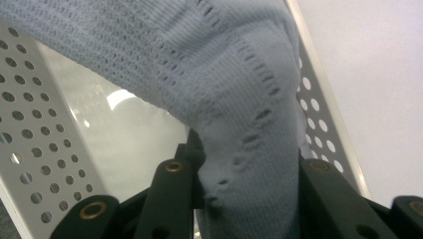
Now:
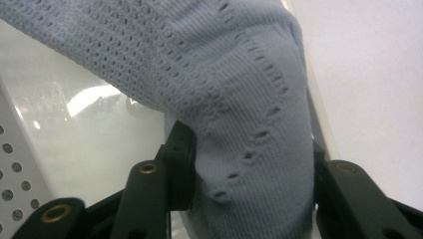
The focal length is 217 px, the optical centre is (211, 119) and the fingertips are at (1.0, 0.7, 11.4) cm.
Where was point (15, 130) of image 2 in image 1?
[71, 129]
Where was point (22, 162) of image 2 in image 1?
[79, 156]
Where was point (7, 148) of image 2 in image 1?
[67, 144]
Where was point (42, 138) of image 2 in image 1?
[92, 136]
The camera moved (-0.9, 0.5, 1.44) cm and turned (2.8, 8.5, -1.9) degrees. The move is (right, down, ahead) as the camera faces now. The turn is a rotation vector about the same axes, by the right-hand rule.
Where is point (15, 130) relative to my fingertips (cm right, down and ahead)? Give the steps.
Same point in image 1: (71, 129)
Lens distortion: small
With the camera's turn undone = (71, 129) rotated by (-2.8, -8.5, 1.9) degrees = (19, 136)
Disparity in y = 136 − 130 = 6 px, too small to triangulate
Depth by eye ≈ 16.6 cm
Right of the camera ≈ -15.2 cm
Down from the camera ≈ 0.9 cm
From the fingertips = (right, down, depth) − fingertips = (-15.2, 0.9, 16.6) − (1.0, 0.7, 11.4) = (-16.2, 0.2, 5.2) cm
Between the fingers? no
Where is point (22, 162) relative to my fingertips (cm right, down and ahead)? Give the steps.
Same point in image 1: (79, 156)
Lens distortion: small
With the camera's turn undone = (79, 156) rotated by (-2.8, -8.5, 1.9) degrees = (27, 166)
Disparity in x = 27 − 22 = 5 px, too small to triangulate
Depth by eye ≈ 16.1 cm
Right of the camera ≈ -14.2 cm
Down from the camera ≈ 3.2 cm
From the fingertips = (right, down, depth) − fingertips = (-14.2, 3.2, 16.1) − (1.0, 0.7, 11.4) = (-15.2, 2.5, 4.7) cm
Between the fingers? no
